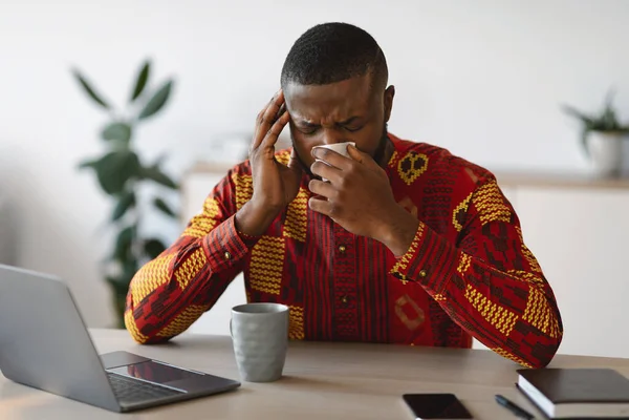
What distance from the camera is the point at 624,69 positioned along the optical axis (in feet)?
10.0

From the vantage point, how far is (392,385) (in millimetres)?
1244

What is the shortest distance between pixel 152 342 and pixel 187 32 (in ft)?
6.64

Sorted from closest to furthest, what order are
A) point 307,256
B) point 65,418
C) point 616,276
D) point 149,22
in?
point 65,418, point 307,256, point 616,276, point 149,22

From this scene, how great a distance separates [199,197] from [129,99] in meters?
0.52

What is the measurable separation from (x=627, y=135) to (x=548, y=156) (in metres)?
0.29

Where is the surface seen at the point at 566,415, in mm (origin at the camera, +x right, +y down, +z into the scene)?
(326, 265, 1084)

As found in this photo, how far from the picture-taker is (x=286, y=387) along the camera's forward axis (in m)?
1.23

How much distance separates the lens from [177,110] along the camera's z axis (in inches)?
132

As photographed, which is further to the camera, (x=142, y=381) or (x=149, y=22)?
(x=149, y=22)

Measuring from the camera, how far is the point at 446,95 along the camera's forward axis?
10.4 feet

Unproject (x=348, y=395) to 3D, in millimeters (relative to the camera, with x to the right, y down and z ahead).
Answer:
(49, 265, 1198)

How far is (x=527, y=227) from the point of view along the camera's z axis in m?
2.85

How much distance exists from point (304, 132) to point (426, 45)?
177cm

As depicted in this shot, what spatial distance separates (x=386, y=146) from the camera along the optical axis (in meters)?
1.68

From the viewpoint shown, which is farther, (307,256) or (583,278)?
(583,278)

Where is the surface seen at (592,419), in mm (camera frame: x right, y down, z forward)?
(359, 269, 1079)

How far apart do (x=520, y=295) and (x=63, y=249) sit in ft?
8.29

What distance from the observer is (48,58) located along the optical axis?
342cm

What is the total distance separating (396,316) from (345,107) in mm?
447

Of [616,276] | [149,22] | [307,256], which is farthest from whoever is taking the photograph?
[149,22]

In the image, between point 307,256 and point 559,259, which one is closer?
point 307,256

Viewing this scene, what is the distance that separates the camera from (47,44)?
3.41m
